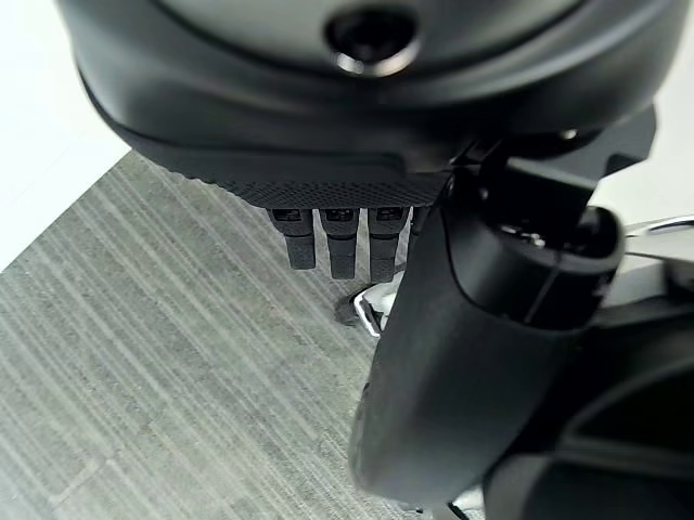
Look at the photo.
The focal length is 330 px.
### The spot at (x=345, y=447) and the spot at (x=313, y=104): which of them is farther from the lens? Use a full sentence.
Comparing how far the spot at (x=345, y=447) and the spot at (x=313, y=104) are from the camera, the farther is the spot at (x=345, y=447).

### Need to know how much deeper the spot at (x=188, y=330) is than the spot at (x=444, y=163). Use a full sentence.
Compared with the spot at (x=444, y=163), the spot at (x=188, y=330) is farther from the lens by 513 millimeters.

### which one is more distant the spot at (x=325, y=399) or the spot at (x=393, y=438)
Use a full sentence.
Between the spot at (x=325, y=399) and the spot at (x=393, y=438), the one lying at greater depth is the spot at (x=325, y=399).

